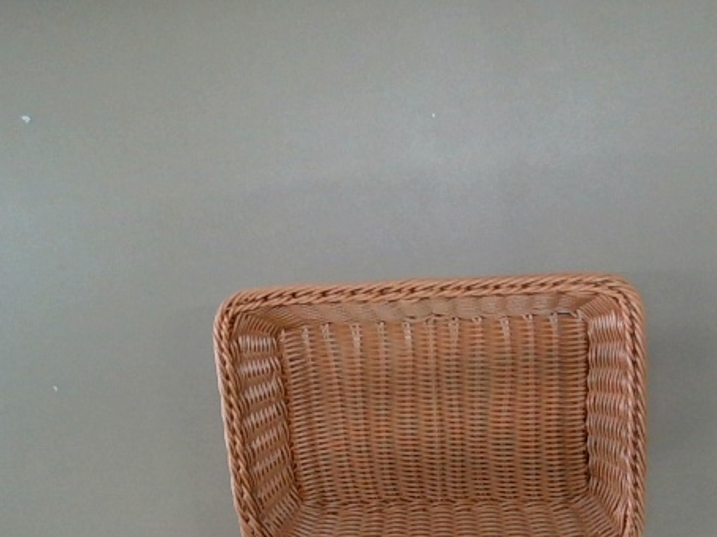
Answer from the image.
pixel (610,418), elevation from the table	2.9 centimeters
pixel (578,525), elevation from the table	2.8 centimeters
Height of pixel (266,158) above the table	0.0 centimeters
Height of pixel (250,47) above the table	0.0 centimeters
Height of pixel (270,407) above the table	1.6 centimeters
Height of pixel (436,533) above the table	3.2 centimeters
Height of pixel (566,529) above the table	3.3 centimeters
